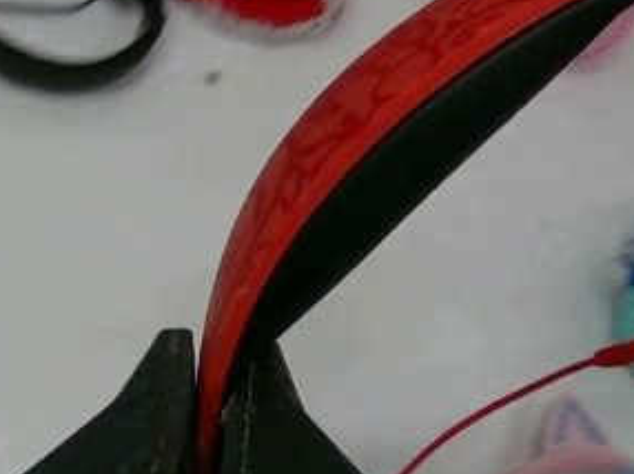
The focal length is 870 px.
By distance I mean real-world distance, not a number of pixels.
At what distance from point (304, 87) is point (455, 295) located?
19.1cm

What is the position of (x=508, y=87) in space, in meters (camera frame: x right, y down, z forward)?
(0.022, -0.018, 0.105)

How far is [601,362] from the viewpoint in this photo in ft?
2.086

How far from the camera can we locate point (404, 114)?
10.2 cm

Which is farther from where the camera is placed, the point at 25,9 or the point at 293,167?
the point at 25,9

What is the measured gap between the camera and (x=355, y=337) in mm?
582

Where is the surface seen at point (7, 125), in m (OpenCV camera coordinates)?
(-0.200, -0.072, 0.551)

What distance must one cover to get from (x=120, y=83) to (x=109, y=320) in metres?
0.175

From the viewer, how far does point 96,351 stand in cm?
51.0

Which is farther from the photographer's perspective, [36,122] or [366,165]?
[36,122]

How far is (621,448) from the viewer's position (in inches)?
24.61

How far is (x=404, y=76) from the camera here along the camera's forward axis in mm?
104

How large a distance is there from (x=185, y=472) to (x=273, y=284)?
0.026 m

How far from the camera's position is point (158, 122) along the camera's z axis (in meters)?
0.596

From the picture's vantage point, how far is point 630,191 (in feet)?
2.445

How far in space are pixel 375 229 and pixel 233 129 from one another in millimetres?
517

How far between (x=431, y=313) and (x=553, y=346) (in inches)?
3.91

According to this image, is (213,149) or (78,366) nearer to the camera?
(78,366)

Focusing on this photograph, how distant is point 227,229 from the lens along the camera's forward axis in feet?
1.906

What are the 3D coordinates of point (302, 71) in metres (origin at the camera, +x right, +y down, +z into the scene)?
(-0.012, -0.125, 0.665)

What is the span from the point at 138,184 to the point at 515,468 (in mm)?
313

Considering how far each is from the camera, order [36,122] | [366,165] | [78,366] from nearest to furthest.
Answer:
[366,165]
[78,366]
[36,122]

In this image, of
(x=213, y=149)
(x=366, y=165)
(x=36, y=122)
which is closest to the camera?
(x=366, y=165)
